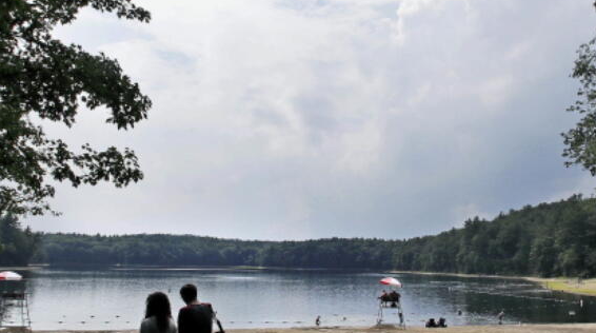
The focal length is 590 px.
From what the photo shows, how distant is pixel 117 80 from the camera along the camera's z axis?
735cm

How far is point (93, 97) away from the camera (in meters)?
7.24

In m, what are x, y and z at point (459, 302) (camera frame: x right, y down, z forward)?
(19.71, 16.75, 78.56)

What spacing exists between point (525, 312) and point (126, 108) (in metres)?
63.6

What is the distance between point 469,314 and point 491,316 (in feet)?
7.46

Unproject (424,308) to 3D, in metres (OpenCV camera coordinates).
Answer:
(13.63, 15.45, 69.31)

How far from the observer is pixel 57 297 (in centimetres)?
7120

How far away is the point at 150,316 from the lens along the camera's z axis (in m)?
7.11

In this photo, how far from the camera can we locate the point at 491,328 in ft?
126

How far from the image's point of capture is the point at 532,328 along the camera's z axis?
38.9 meters

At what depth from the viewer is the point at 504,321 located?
172ft

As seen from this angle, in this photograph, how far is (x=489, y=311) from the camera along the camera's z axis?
66.0m

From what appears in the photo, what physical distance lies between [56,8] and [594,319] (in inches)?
2246

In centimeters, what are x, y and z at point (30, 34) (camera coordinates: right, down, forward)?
(-330, -162, 686)

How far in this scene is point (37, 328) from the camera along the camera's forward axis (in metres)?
39.6
